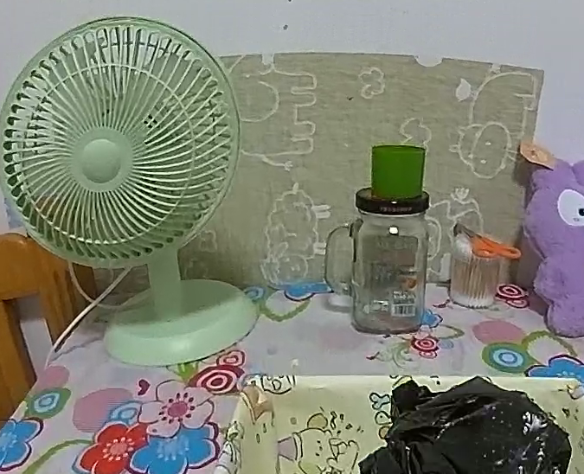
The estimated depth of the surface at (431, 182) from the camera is 63 cm.
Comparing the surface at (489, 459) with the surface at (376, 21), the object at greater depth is the surface at (376, 21).
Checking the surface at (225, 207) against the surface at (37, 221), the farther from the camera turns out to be the surface at (225, 207).
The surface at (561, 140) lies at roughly 60 cm from the camera.
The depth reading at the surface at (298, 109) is 62 cm.
